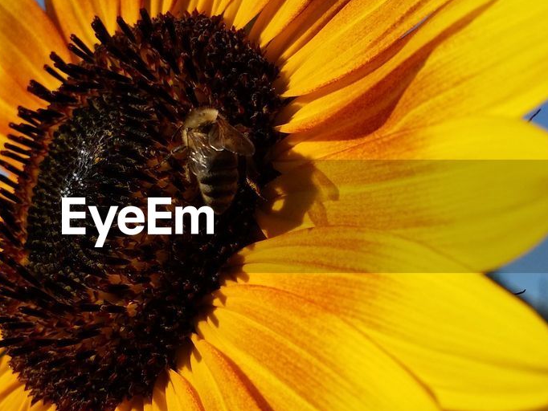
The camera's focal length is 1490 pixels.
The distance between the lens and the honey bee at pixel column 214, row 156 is 18 centimetres.
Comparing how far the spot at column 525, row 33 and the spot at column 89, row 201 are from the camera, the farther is the spot at column 89, row 201.
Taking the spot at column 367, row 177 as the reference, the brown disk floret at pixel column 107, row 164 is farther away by 4 centimetres.
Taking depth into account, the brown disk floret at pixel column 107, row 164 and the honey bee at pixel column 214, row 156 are 3 centimetres apart.
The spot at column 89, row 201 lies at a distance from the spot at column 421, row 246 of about 7 centimetres.
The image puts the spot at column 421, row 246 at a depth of 15 centimetres.
